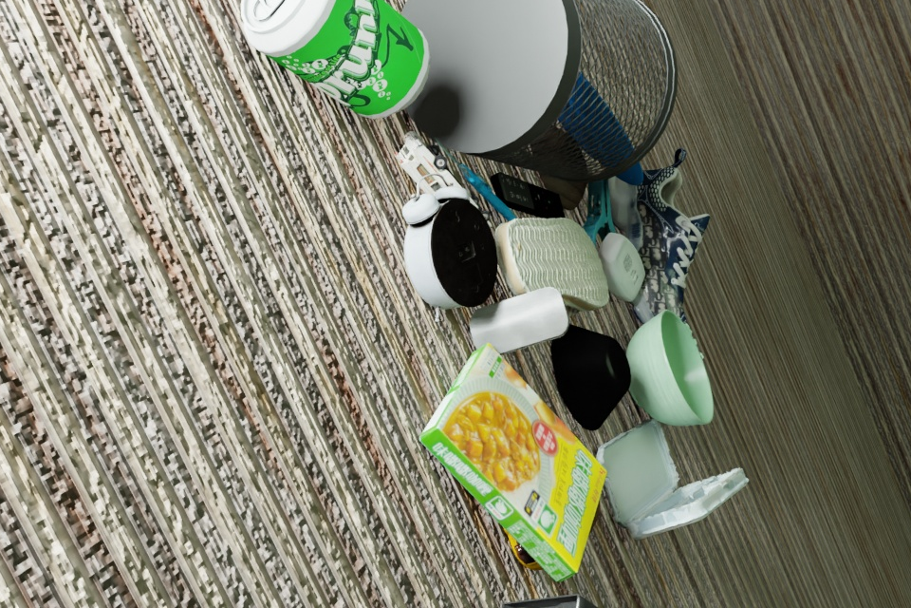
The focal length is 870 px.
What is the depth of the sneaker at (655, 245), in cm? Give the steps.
Opposite edges: (652, 170), (684, 321)
Physical span across the view ≈ 21.7 cm
Apparent span = √((684 - 652)² + (321 - 170)²) = 154 px
Distance from the camera = focal length × physical span / apparent span = 870 × 21.7 / 154 = 122.6 cm
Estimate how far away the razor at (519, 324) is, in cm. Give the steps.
Opposite edges: (471, 336), (566, 309)
Physical span across the view ≈ 9.6 cm
Apparent span = √((566 - 471)² + (336 - 309)²) = 99 px
Distance from the camera = focal length × physical span / apparent span = 870 × 9.6 / 99 = 84.4 cm
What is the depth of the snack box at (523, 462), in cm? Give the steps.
Opposite edges: (448, 391), (588, 539)
Physical span across the view ≈ 17.3 cm
Apparent span = √((588 - 448)² + (539 - 391)²) = 204 px
Distance from the camera = focal length × physical span / apparent span = 870 × 17.3 / 204 = 73.8 cm
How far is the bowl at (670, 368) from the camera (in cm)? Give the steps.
Opposite edges: (660, 313), (692, 426)
Physical span across the view ≈ 14.8 cm
Apparent span = √((692 - 660)² + (426 - 313)²) = 117 px
Distance from the camera = focal length × physical span / apparent span = 870 × 14.8 / 117 = 110.1 cm
